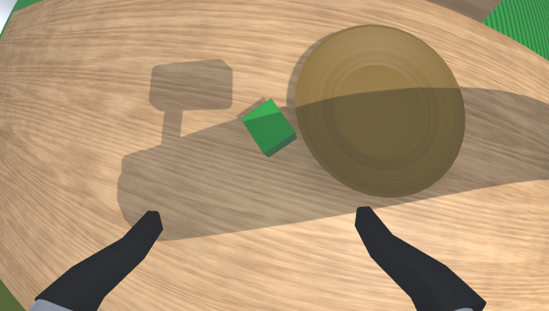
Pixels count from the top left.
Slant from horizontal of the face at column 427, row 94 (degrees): 28
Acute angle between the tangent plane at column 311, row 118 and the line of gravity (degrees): 57
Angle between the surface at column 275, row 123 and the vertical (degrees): 90
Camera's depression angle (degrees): 80
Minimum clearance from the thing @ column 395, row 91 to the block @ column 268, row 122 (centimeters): 0.4
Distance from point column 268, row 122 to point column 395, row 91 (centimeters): 11.7
